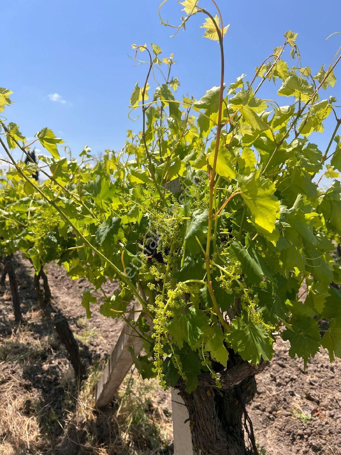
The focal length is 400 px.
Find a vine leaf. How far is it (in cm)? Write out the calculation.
Location: (261, 202)
Edges: (251, 174), (272, 239)
Apparent size = √((272 - 251)² + (239 - 174)²) = 68 px
Actual size ≈ 12.7 cm
Distance from the camera = focal length · actual size / apparent size = 400 · 12.7 / 68 = 74.7 cm
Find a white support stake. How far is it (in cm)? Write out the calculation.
Location: (117, 364)
Edges: (99, 407), (141, 305)
Apparent size = √((141 - 99)² + (407 - 305)²) = 110 px
Actual size ≈ 48.4 cm
Distance from the camera = focal length · actual size / apparent size = 400 · 48.4 / 110 = 176.0 cm
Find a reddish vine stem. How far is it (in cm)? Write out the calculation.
Location: (143, 126)
Edges: (142, 46), (164, 203)
Apparent size = √((164 - 142)² + (203 - 46)²) = 159 px
Actual size ≈ 38.5 cm
Distance from the camera = focal length · actual size / apparent size = 400 · 38.5 / 159 = 96.9 cm
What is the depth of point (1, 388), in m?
2.337
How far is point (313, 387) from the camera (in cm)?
213.9
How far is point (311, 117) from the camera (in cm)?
92.7
